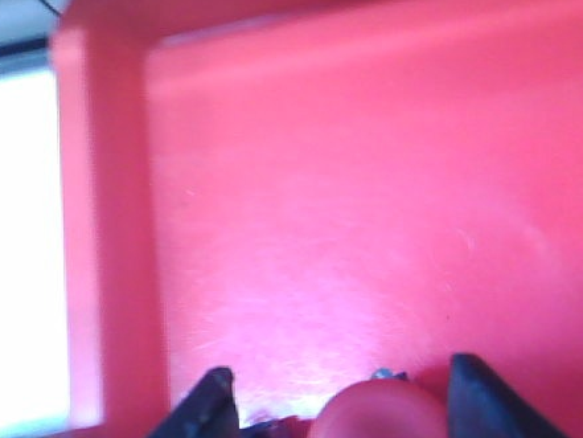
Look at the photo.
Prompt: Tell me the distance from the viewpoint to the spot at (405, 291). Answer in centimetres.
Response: 23.7 cm.

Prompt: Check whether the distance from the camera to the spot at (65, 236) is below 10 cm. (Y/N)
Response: N.

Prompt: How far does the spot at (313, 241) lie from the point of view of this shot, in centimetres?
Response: 25.0 cm.

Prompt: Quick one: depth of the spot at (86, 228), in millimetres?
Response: 240 mm.

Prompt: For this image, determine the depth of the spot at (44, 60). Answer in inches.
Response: 11.7 in.

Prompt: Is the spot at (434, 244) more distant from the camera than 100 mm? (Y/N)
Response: Y.

